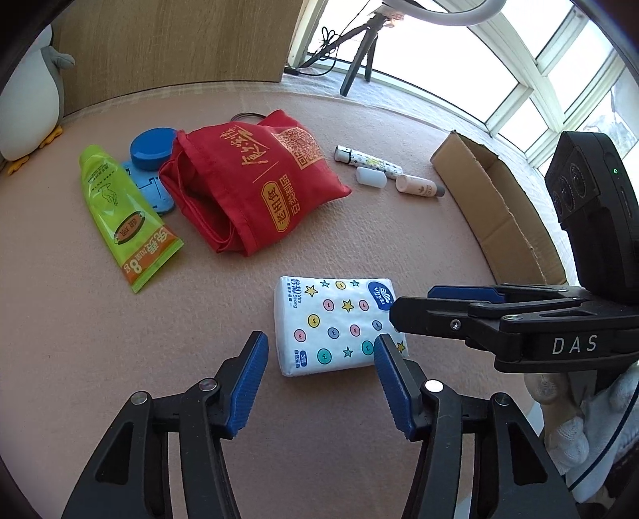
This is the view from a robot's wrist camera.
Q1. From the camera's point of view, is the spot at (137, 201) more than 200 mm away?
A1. No.

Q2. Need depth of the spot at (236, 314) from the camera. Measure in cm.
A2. Roughly 14.2 cm.

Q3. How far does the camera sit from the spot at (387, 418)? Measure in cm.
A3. Close to 14.0 cm.

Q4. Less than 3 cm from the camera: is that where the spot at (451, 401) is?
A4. No.

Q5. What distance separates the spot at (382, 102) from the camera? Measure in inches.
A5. Roughly 16.0 in.

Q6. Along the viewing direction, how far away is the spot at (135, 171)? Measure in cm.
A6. Its depth is about 15.1 cm.

